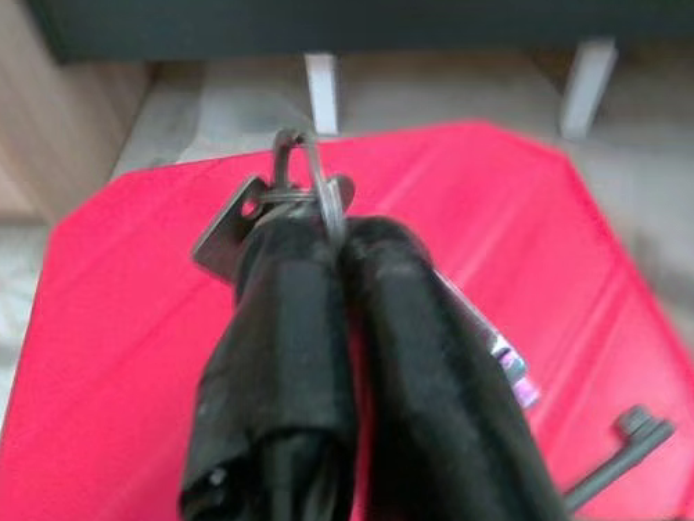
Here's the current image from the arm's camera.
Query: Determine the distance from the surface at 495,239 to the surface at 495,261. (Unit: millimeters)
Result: Around 12 mm.
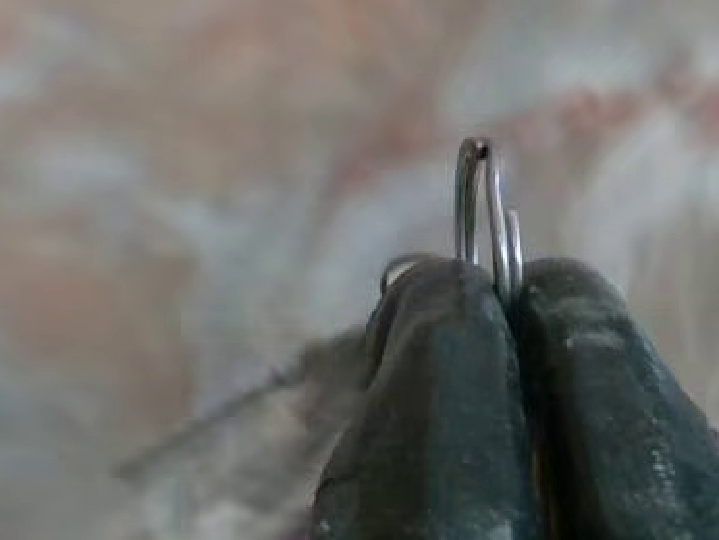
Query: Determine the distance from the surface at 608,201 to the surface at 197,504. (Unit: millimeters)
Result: Around 144 mm.
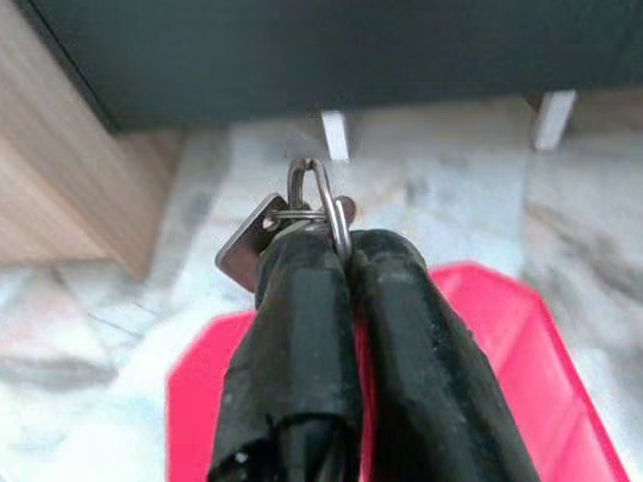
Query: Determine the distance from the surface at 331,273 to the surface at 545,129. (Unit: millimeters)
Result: Around 948 mm.
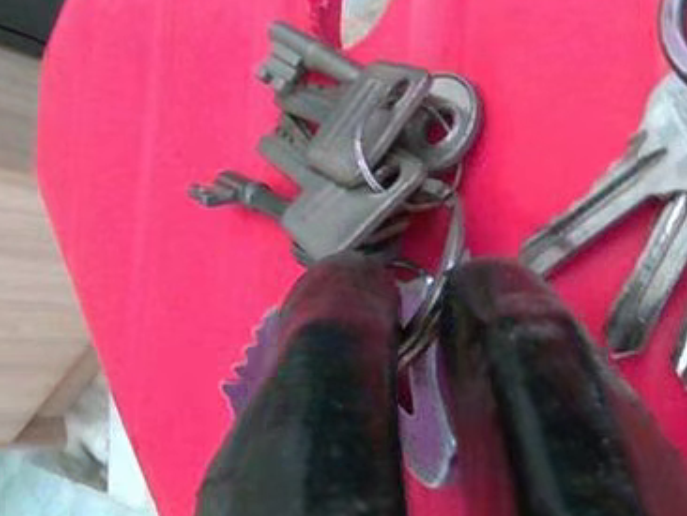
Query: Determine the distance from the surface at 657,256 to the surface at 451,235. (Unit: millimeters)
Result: Around 45 mm.
